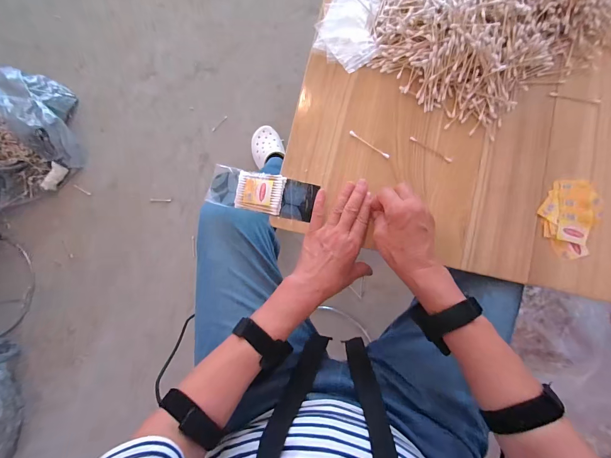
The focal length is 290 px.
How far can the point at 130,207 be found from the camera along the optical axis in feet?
3.373

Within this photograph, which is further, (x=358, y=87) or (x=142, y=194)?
(x=142, y=194)

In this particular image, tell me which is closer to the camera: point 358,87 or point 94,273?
point 358,87

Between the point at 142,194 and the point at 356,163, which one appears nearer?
the point at 356,163

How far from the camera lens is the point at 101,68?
105.8cm

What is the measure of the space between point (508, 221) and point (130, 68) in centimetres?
125.7

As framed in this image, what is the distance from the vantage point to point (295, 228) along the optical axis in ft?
1.475

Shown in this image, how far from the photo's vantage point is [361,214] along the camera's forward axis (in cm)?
42.4

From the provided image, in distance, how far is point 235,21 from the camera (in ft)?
3.324

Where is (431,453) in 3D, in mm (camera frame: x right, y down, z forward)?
(147, 264, 343)

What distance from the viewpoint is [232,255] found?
1.539 feet

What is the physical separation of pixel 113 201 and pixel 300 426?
1017mm

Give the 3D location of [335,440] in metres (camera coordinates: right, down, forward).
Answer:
(0.031, 0.225, 0.311)

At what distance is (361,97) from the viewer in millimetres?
468

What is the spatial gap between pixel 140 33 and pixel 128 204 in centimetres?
62.3

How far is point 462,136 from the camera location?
44.7cm

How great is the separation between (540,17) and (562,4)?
0.025m

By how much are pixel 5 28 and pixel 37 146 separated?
461mm

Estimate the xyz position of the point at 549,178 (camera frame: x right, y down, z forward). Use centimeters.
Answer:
(35.8, -7.4, 43.1)

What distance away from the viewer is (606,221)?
1.357 feet

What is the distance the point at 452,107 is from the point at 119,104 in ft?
3.592
